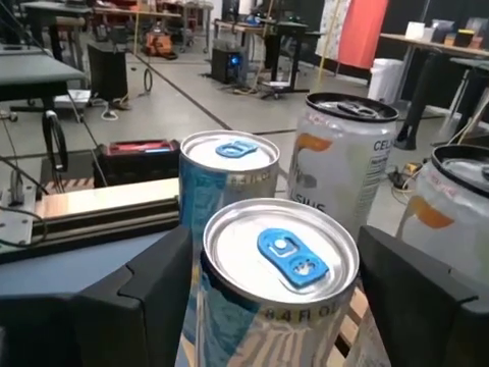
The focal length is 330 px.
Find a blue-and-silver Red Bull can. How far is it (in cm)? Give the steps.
Position in the image: (279, 254)
Endpoints: (200, 281), (354, 287)
Size in the image = √((354 - 200)² + (287 - 281)²) = 154 px
Physical size ≈ 4.6 cm
Distance = focal length × physical size / size in the image = 330 × 4.6 / 154 = 9.9 cm
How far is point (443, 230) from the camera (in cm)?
12.2
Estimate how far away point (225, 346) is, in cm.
10.1
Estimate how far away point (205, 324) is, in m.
0.11
